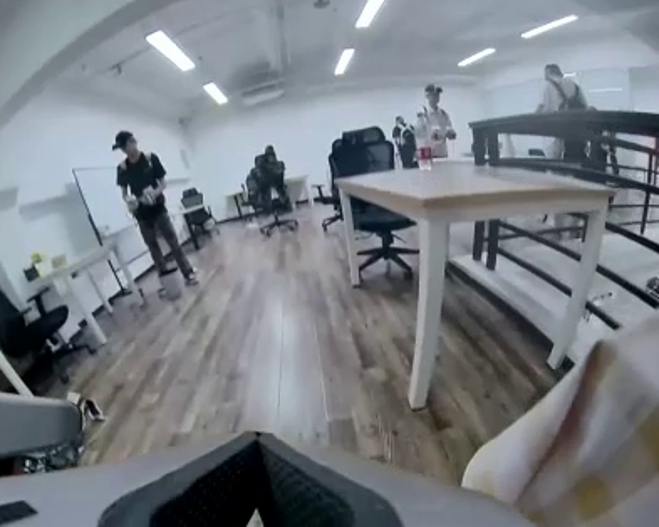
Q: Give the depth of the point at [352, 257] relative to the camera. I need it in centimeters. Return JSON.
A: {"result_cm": 186.0}
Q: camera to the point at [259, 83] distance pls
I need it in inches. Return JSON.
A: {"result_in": 212.7}
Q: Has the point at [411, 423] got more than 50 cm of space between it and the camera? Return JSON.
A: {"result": true}
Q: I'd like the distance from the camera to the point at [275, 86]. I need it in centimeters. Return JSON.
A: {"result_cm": 546.8}
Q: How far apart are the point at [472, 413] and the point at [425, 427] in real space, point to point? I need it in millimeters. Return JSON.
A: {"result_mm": 196}
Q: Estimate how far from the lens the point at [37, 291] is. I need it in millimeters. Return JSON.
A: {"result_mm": 1295}
